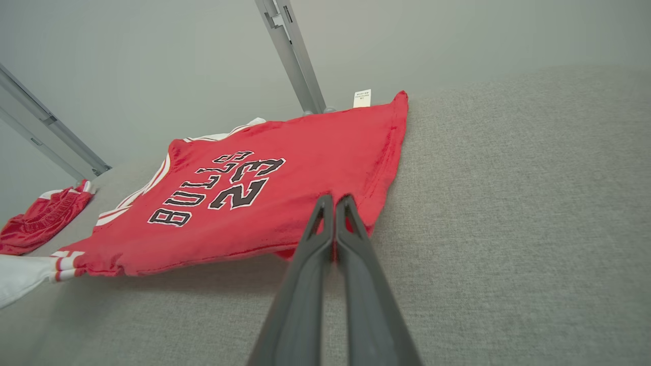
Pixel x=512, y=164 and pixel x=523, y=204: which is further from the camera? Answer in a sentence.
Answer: For pixel x=512, y=164 versus pixel x=523, y=204, the deeper object is pixel x=512, y=164.
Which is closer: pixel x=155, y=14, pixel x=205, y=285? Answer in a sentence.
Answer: Out of pixel x=155, y=14 and pixel x=205, y=285, closest to the camera is pixel x=205, y=285.
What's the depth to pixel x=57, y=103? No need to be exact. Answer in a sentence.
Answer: The depth of pixel x=57, y=103 is 91 centimetres.
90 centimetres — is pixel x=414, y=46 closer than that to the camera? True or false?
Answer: True.
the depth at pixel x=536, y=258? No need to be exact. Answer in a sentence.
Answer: The camera is separated from pixel x=536, y=258 by 16 centimetres.
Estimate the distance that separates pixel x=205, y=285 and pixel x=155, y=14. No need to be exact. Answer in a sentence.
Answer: The estimated distance from pixel x=155, y=14 to pixel x=205, y=285 is 75 centimetres.
